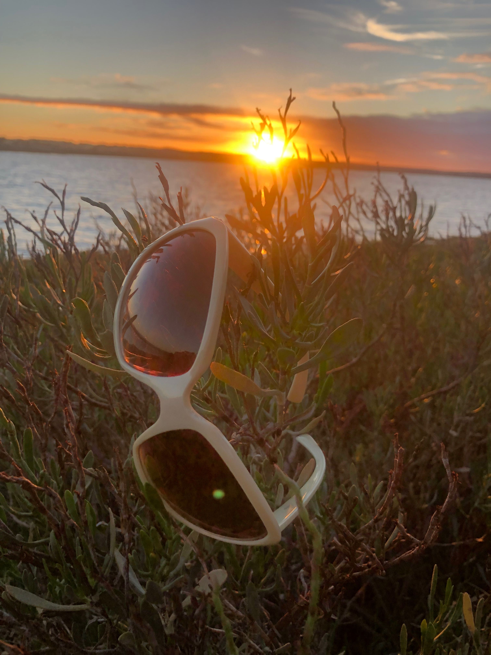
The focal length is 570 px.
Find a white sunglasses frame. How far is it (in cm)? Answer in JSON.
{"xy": [185, 384], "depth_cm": 22.8}
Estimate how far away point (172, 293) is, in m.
0.249
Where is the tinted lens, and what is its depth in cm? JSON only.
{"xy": [169, 304], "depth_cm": 24.8}
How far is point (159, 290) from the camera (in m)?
0.251
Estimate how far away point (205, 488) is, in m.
0.245
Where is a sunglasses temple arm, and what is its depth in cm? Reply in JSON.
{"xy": [308, 486], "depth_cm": 26.1}
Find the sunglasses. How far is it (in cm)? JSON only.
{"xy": [174, 367], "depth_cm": 23.8}
